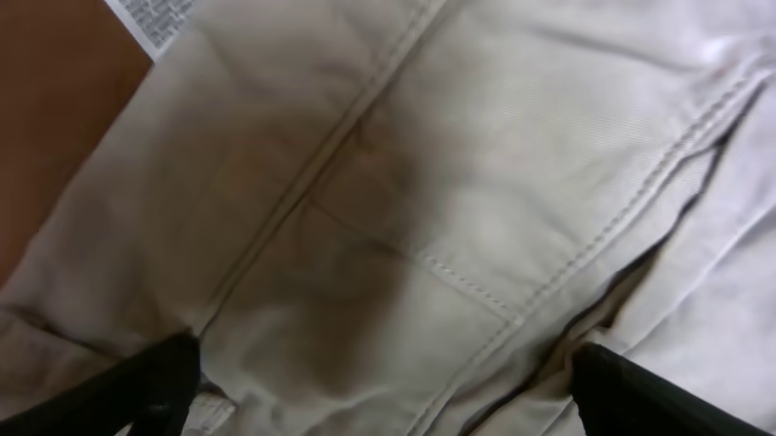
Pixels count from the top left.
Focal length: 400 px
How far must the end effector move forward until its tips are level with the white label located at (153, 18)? 24 mm
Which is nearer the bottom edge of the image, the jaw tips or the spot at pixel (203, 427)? the spot at pixel (203, 427)
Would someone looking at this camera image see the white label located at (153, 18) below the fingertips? no
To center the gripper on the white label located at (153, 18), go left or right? left
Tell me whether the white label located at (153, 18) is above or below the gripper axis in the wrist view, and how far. 74 mm up
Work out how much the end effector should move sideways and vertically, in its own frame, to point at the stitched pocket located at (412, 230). 6 mm to the right, then 29 mm up
